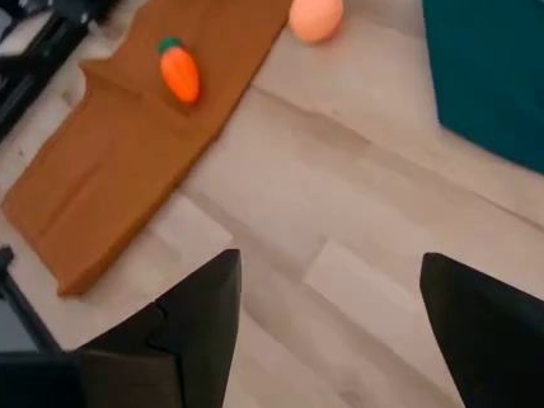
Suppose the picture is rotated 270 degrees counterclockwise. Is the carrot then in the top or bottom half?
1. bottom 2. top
2. top
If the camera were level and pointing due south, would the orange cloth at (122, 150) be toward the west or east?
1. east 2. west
1. east
